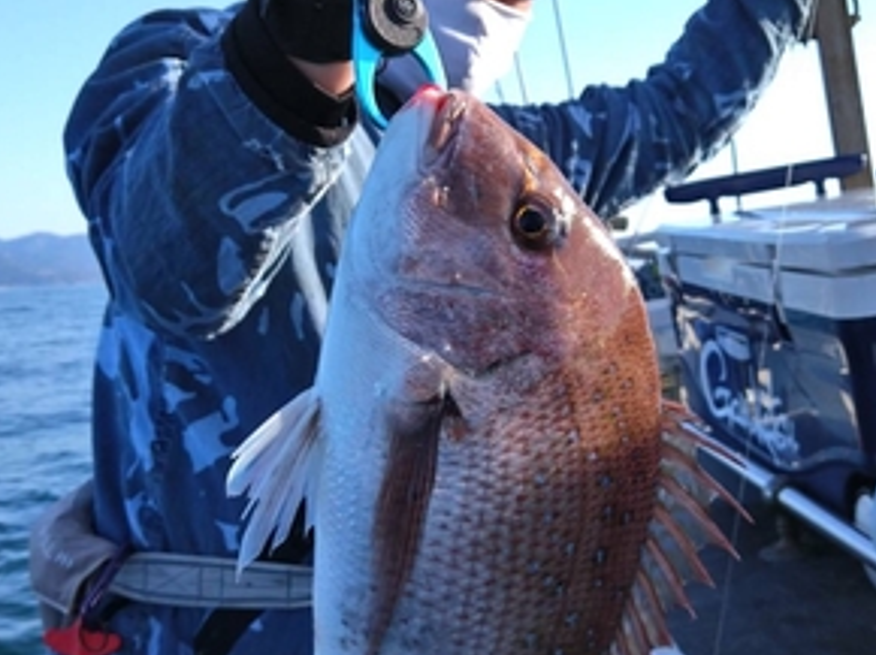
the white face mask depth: 91.4 cm.
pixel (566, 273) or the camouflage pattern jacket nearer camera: Pixel (566, 273).
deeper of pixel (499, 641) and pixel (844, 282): Pixel (844, 282).
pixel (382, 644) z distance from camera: 63.3 cm.
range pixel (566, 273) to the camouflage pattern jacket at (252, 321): 24.9 cm.
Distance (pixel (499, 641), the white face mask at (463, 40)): 49.6 cm.
